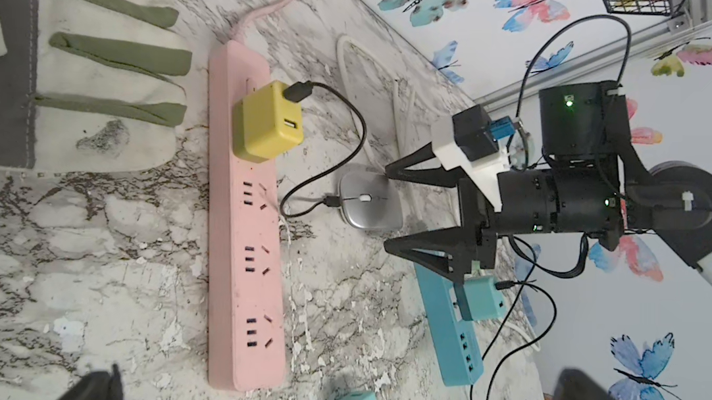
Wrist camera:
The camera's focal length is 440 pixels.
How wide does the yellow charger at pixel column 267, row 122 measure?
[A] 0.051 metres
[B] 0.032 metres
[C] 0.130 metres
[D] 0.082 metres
A
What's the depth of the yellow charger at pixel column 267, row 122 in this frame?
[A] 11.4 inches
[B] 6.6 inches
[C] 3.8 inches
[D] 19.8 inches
A
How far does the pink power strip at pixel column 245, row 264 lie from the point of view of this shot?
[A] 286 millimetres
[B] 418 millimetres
A
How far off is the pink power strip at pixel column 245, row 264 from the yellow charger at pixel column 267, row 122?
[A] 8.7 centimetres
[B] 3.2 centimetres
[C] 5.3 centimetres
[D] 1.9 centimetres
A
